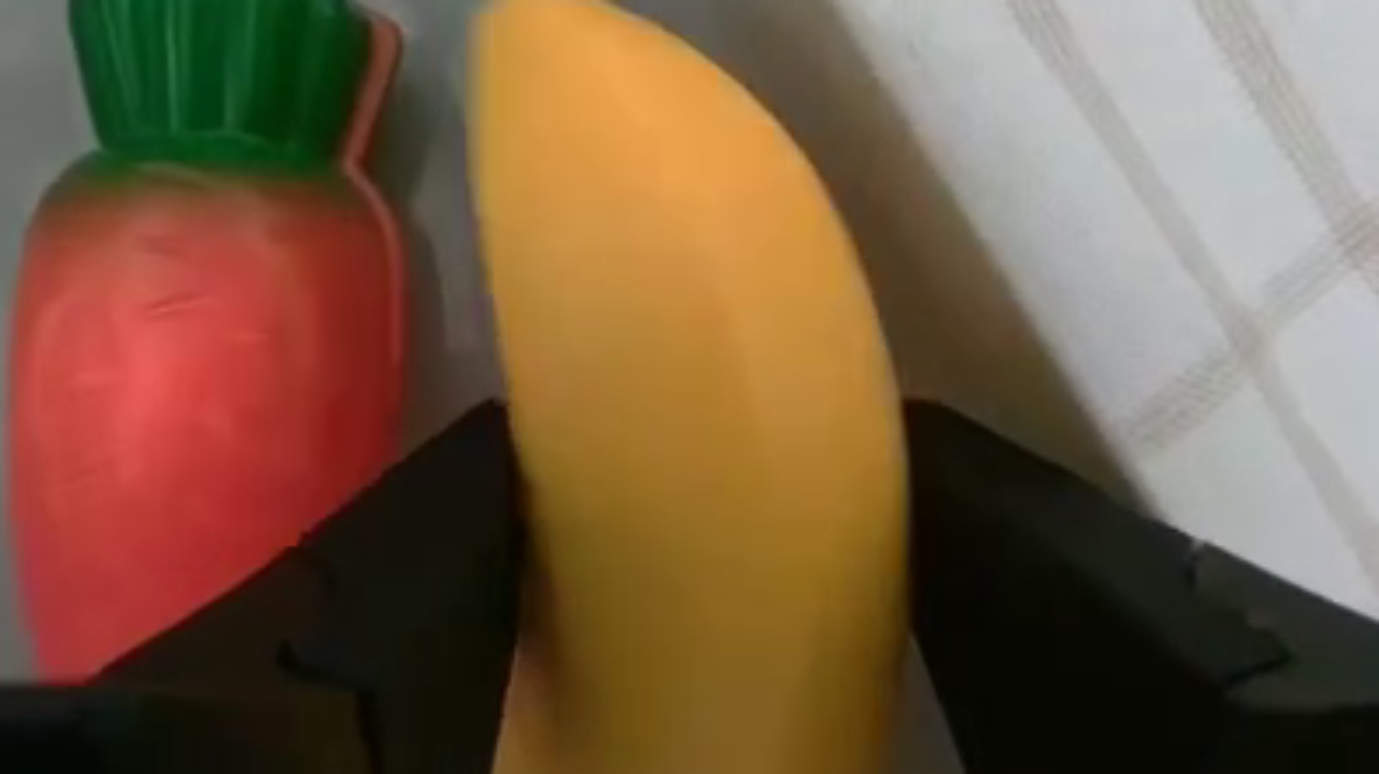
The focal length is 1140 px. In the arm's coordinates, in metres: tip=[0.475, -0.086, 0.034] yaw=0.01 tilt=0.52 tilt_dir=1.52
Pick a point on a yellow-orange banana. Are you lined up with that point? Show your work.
Yellow-orange banana: pixel (677, 323)
Going straight down, the gripper lands at: (719, 461)
Error right in the picture ≈ -0.007 m
Error up in the picture ≈ 0.009 m
Picture right, in the arm's axes = (cos(yaw), sin(yaw)) = (cos(0.01), sin(0.01)) = (1.000, 0.010)
Picture up, in the arm's axes = (-sin(yaw), cos(yaw)) = (-0.010, 1.000)
Move = error right · picture right + error up · picture up = -0.007 · (1.000, 0.010) + 0.009 · (-0.010, 1.000) = (-0.007, 0.009) m
New position = tip + move = (0.475, -0.086) + (-0.007, 0.009) = (0.468, -0.077) m
Distance to move = √((-0.007)² + 0.009²) = 0.011 m
Lined up (within 0.02 m)? 0.011 < 0.02, so yes
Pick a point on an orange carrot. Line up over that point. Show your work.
Orange carrot: pixel (204, 376)
Going straight down, the gripper lands at: (719, 461)
Error right in the picture ≈ -0.046 m
Error up in the picture ≈ 0.007 m
Picture right, in the arm's axes = (cos(yaw), sin(yaw)) = (cos(0.01), sin(0.01)) = (1.000, 0.010)
Picture up, in the arm's axes = (-sin(yaw), cos(yaw)) = (-0.010, 1.000)
Move = error right · picture right + error up · picture up = -0.046 · (1.000, 0.010) + 0.007 · (-0.010, 1.000) = (-0.046, 0.007) m
New position = tip + move = (0.475, -0.086) + (-0.046, 0.007) = (0.429, -0.079) m
Distance to move = √((-0.046)² + 0.007²) = 0.047 m
Lined up already (within 0.02 m)? 0.047 ≥ 0.02, so no
